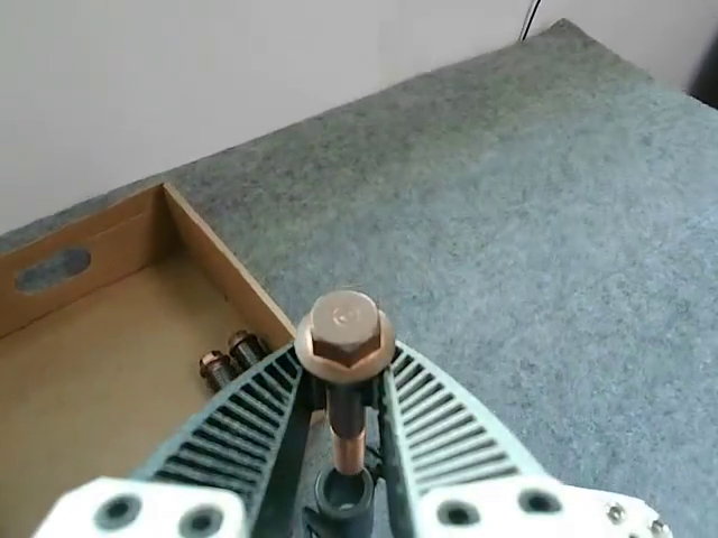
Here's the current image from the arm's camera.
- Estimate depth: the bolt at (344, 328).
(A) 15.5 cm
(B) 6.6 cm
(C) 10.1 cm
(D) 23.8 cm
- C
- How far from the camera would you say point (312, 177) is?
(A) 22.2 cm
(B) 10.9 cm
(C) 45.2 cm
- C
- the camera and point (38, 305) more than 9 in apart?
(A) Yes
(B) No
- A
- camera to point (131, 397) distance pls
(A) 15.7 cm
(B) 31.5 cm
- B
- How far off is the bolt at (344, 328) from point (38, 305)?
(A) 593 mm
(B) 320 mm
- B
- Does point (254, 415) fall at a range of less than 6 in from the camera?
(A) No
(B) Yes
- B
